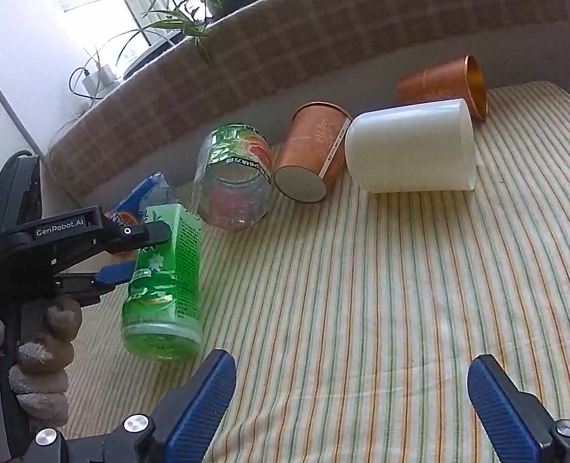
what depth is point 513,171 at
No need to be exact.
25 centimetres.

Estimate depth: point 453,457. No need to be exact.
13 centimetres.

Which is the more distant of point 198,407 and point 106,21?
Point 106,21.

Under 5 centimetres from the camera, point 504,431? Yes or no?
No.

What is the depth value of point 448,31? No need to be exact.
37 centimetres.

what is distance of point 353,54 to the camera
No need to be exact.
42 centimetres.

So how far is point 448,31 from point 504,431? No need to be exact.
47 centimetres.

